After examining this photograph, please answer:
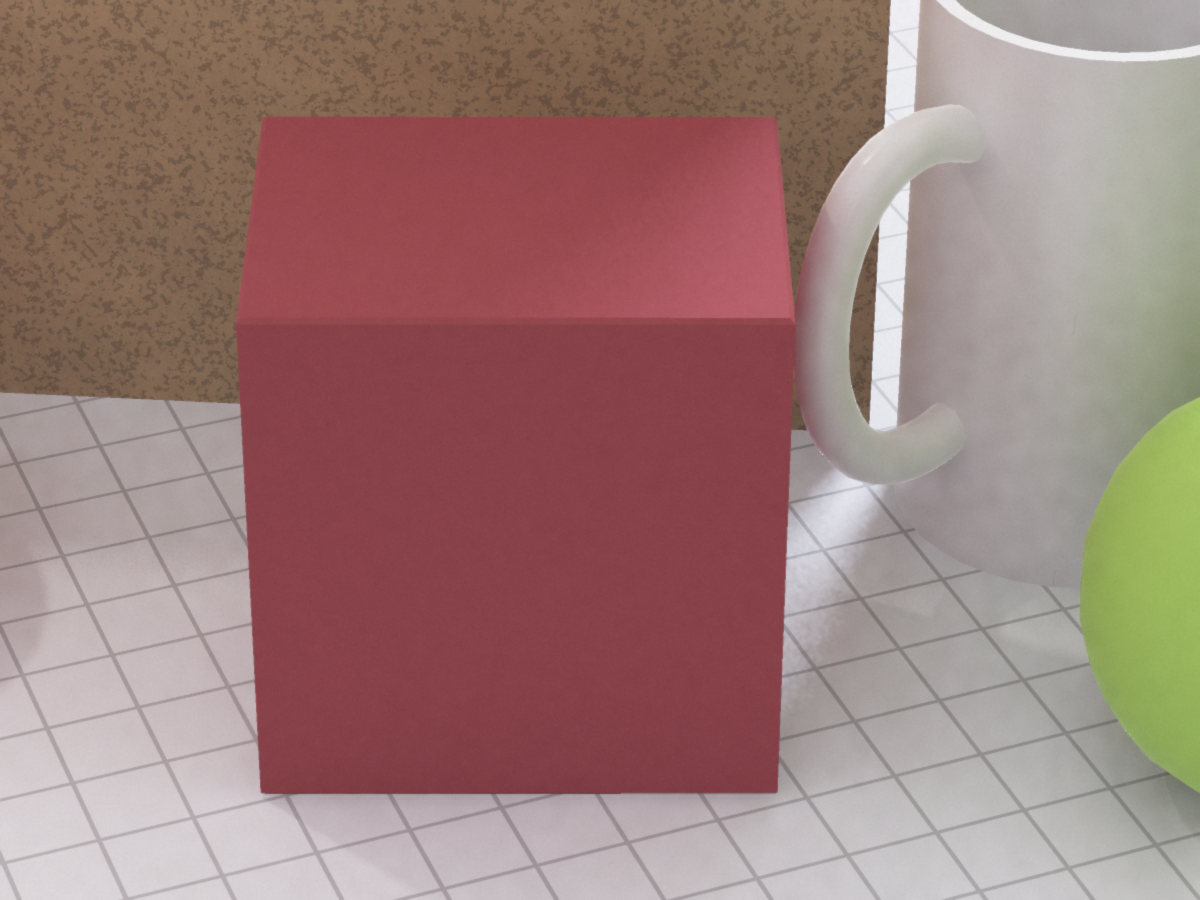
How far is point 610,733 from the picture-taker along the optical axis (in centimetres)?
68.7

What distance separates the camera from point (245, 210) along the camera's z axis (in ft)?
2.53

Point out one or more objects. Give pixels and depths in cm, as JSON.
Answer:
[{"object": "mug", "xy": [1020, 273], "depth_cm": 71.3}]

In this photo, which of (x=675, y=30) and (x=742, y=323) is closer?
(x=742, y=323)

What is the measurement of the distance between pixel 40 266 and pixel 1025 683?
0.685ft

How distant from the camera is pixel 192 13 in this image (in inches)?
29.50

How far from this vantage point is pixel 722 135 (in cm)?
69.1

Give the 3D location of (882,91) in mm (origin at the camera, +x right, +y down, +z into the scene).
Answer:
(52, -66, 747)

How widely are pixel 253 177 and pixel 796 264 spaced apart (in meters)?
0.10

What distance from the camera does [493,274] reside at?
653 mm

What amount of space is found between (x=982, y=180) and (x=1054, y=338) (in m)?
0.03

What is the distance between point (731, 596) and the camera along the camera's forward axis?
0.67 m

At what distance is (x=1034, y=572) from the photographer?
746 millimetres

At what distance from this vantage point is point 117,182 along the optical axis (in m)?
0.77

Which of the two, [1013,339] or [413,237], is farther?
[1013,339]

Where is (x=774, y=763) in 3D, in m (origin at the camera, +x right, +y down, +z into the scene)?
(0.030, 0.054, 0.691)

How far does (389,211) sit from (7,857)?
0.13 m

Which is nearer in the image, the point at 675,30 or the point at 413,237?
the point at 413,237
